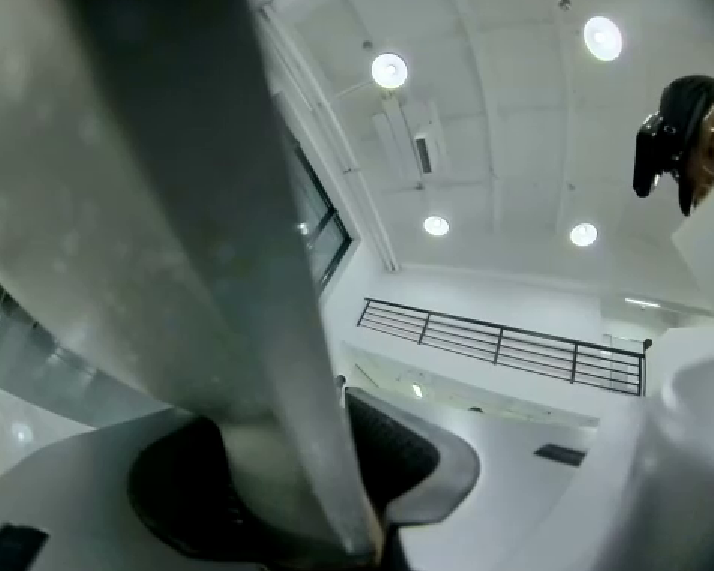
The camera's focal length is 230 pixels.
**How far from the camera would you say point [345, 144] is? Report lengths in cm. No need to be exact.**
roughly 353 cm

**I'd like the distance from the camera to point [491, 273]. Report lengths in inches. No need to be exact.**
roughly 192 in

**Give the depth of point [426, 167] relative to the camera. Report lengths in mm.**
roughly 3330 mm

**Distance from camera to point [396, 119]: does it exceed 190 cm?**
yes

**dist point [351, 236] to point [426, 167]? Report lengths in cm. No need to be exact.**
roughly 233 cm

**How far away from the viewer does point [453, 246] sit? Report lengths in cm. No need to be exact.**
roughly 542 cm

